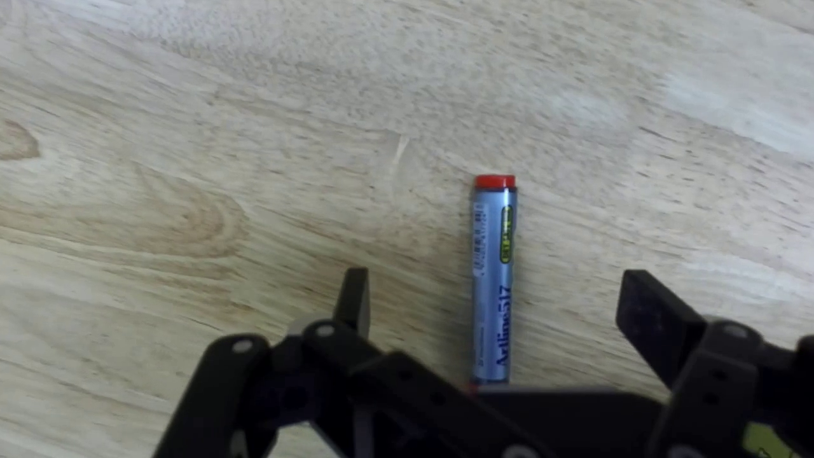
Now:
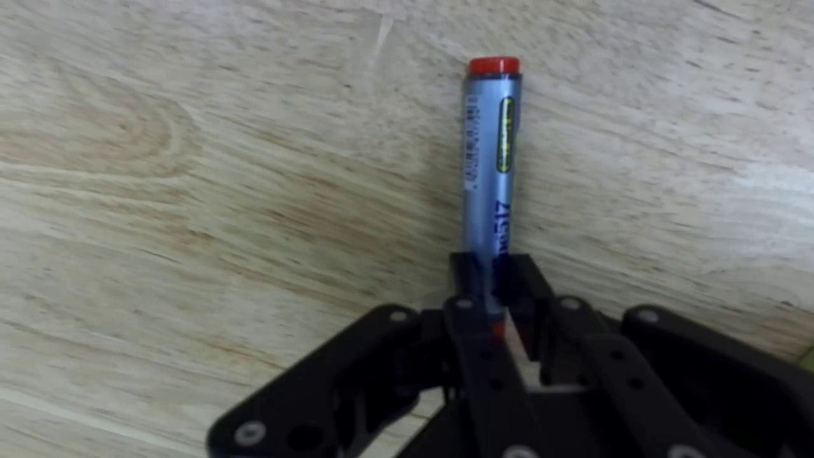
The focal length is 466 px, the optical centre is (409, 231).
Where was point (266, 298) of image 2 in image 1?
hidden
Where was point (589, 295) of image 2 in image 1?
[571, 360]
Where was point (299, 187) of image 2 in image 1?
[328, 267]
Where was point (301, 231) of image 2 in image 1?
[328, 303]
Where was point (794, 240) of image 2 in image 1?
[735, 314]
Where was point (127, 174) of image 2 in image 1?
[184, 255]
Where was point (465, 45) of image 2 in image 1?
[465, 157]
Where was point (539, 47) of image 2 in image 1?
[523, 160]
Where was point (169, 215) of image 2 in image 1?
[216, 290]
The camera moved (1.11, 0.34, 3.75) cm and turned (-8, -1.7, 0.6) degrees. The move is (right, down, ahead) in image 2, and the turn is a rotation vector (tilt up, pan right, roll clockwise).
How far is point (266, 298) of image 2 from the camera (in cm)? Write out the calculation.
In image 1: hidden, so can't triangulate
Depth by eye ~ 18.9 cm
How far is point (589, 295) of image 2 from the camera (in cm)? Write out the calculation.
In image 1: (571, 360)
Lens distortion: small
Without the rotation = (571, 360) rotated by (8, 1.7, -0.6) degrees = (583, 291)
Shift in x = 583 - 589 = -6 px, too small to triangulate
Depth by eye ~ 18.9 cm
